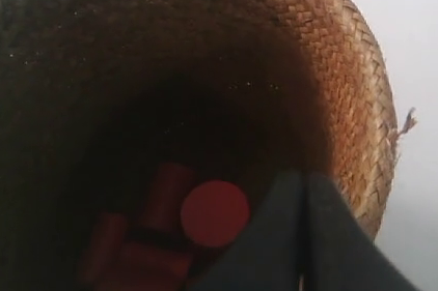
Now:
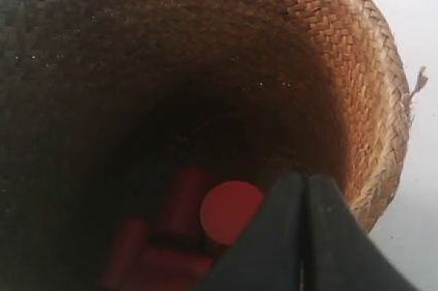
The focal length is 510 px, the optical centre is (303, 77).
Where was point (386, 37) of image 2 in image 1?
[377, 64]
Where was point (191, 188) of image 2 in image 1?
[173, 184]
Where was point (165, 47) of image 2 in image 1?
[150, 43]
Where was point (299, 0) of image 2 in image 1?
[290, 9]
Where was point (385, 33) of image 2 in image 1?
[376, 60]
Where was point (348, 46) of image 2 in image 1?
[337, 63]
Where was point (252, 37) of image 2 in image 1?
[241, 39]
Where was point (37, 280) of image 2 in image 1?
[12, 279]
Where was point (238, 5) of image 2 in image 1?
[227, 7]
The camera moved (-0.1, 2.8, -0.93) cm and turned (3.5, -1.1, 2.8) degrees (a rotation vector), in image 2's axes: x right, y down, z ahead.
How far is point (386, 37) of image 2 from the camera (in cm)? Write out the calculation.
In image 1: (377, 64)
Lens distortion: small
Corrected for the turn = (377, 64) rotated by (-3.5, 1.1, -2.8) degrees = (387, 91)
Disparity in y = 91 - 37 = 54 px
Pixels from centre = 91 - 77 = 14 px
Depth = (focal length × move down - pixels from centre × move ahead) / disparity = (510 × 2.8 - 14 × (-0.93)) / 54 = (1428 - (-13.02)) / 54 = 1441.02 / 54 = 26.7 cm
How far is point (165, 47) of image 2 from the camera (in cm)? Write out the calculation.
In image 1: (150, 43)
Lens distortion: small
Corrected for the turn = (150, 43) rotated by (-3.5, 1.1, -2.8) degrees = (160, 82)
Disparity in y = 82 - 47 = 35 px
Pixels from centre = 82 - 77 = 5 px
Depth = (focal length × move down - pixels from centre × move ahead) / disparity = (510 × 2.8 - 5 × (-0.93)) / 35 = (1428 - (-4.65)) / 35 = 1432.65 / 35 = 40.9 cm
